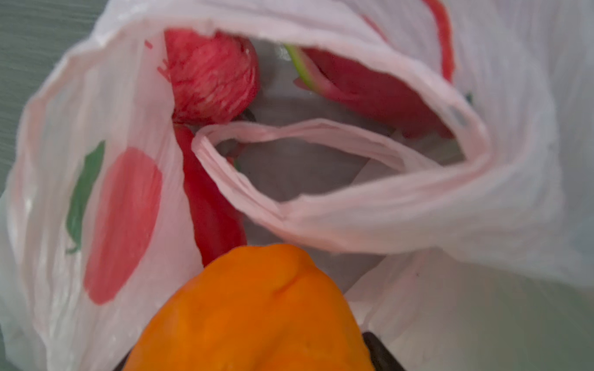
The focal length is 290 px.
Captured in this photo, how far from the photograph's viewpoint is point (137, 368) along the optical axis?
0.062 meters

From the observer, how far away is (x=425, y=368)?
170 millimetres

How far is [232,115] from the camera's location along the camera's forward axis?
0.162 metres

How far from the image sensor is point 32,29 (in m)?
0.245

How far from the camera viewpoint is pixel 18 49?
0.245 meters

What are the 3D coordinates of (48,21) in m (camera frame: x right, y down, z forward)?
(-0.230, -0.142, 0.243)

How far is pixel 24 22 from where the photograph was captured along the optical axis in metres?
0.248

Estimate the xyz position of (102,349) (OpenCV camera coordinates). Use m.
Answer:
(-0.080, 0.062, 0.112)

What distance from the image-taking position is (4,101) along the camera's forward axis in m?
0.241

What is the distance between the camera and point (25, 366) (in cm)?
20.9

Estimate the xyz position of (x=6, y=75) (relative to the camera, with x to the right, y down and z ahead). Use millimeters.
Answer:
(-275, -97, 244)

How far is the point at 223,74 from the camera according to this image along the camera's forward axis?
137mm
